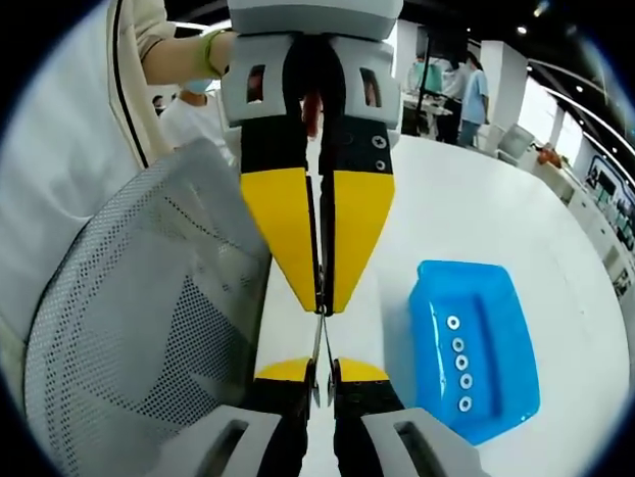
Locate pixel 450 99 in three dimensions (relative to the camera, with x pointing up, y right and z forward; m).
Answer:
(1.174, 1.080, 1.251)

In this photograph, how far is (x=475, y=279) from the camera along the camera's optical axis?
185mm

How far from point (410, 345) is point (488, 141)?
2.257 metres

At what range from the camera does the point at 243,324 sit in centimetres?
20.8

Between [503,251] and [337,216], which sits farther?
[503,251]

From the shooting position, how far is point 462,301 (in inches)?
7.77

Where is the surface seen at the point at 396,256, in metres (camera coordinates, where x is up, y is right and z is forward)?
(-0.022, 0.097, 0.251)

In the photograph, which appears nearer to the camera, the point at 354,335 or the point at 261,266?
the point at 354,335

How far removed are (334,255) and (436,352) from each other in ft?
0.417

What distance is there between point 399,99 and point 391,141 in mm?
21

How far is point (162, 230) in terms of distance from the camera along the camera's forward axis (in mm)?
164

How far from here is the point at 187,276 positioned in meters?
0.177

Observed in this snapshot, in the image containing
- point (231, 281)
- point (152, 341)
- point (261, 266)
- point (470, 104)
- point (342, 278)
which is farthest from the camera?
point (470, 104)

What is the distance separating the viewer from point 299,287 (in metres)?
0.066

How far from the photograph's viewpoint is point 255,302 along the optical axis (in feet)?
0.757

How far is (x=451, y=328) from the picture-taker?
17.7cm
